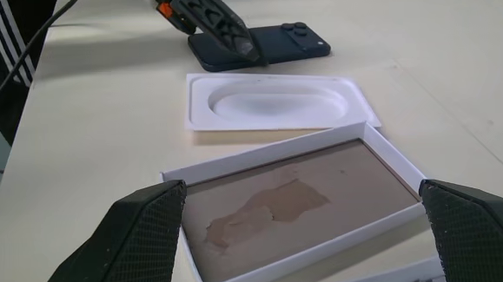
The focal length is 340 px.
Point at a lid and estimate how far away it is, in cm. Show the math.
Pixel: (224, 102)
Edges: (188, 102), (367, 102)
Size in pixels = 367 - 188 = 179 px
True size ~ 17.2 cm
Depth = focal length * true size / size in pixels = 340 * 17.2 / 179 = 32.7 cm
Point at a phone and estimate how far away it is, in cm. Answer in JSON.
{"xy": [282, 42], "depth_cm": 41.2}
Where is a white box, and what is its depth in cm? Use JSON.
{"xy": [209, 170], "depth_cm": 25.2}
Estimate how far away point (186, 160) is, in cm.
26.6
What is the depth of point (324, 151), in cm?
28.4
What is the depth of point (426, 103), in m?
0.34
